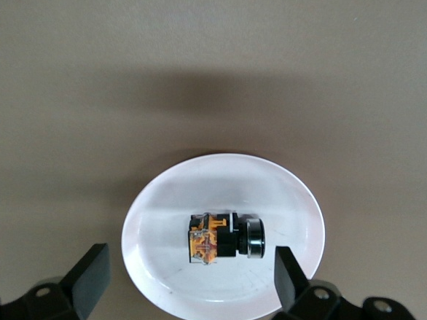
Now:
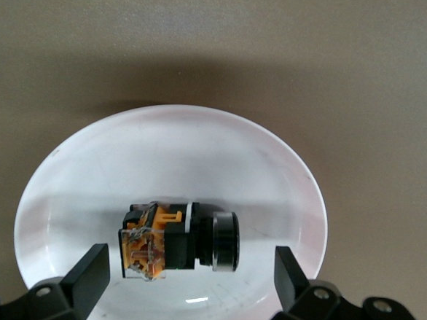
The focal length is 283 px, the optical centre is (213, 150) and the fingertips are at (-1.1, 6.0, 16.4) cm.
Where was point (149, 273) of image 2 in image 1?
[206, 260]
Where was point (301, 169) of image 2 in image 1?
[304, 190]
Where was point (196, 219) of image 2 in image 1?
[236, 223]
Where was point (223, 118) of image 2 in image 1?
[251, 159]
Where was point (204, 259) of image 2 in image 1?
[242, 250]
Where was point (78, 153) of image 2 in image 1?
[159, 183]
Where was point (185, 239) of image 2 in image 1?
[230, 237]
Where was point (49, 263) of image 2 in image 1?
[138, 253]
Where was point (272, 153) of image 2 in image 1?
[284, 179]
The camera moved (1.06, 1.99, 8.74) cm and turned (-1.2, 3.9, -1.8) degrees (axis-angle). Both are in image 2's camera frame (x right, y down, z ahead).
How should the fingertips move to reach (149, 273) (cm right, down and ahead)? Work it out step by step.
Match in image 1: (206, 260)
Lens distortion: small
With the camera's turn undone = (206, 260) rotated by (1.2, -3.9, 1.8) degrees = (183, 253)
Shift in x = 183 - 149 = 34 px
Pixels from centre = 183 - 213 = -30 px
Depth = (focal length · move right - pixels from centre · move ahead) / shift = (283 · 1.06 - (-30) · 8.74) / 34 = (299.98 - (-262.2)) / 34 = 562.18 / 34 = 16.5 cm
Right of the camera = (x - centre x) · depth / focal length = (149 - 213) · 16.5 / 283 = -3.7 cm
Down from the camera = (y - centre y) · depth / focal length = (273 - 150) · 16.5 / 283 = 7.2 cm
Offset = (right, down, depth) - fingertips = (-3.7, 7.2, 16.5) - (-1.1, 6.0, 16.4) = (-2.6, 1.2, 0.1) cm
Is that point where the fingertips would close? maybe
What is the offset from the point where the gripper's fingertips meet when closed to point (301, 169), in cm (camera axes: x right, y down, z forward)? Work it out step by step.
Match in image 1: (304, 190)
Lens distortion: small
With the camera's turn undone = (304, 190) rotated by (1.2, -3.9, 1.8) degrees = (282, 186)
Shift in x = 282 - 301 = -19 px
Pixels from centre = 282 - 213 = 69 px
Depth = (focal length · move right - pixels from centre · move ahead) / shift = (283 · 1.06 - 69 · 8.74) / (-19) = (299.98 - 603.06) / (-19) = -303.08 / (-19) = 16.0 cm
Right of the camera = (x - centre x) · depth / focal length = (301 - 213) · 16.0 / 283 = 5.0 cm
Down from the camera = (y - centre y) · depth / focal length = (169 - 150) · 16.0 / 283 = 1.1 cm
Offset = (right, down, depth) - fingertips = (5.0, 1.1, 16.0) - (-1.1, 6.0, 16.4) = (6.1, -4.9, -0.4) cm
Is that point where the fingertips would close? no
